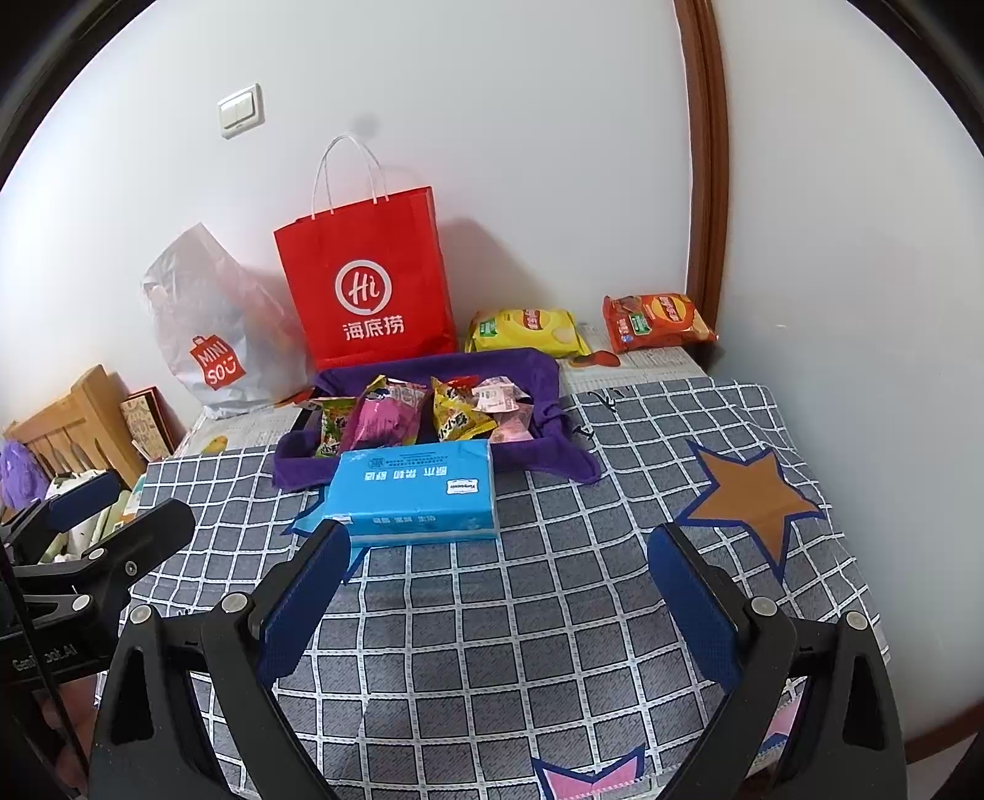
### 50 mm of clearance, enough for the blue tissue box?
Nope.

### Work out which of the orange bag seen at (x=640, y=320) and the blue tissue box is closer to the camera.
blue tissue box

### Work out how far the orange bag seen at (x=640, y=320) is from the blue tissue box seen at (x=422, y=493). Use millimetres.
465

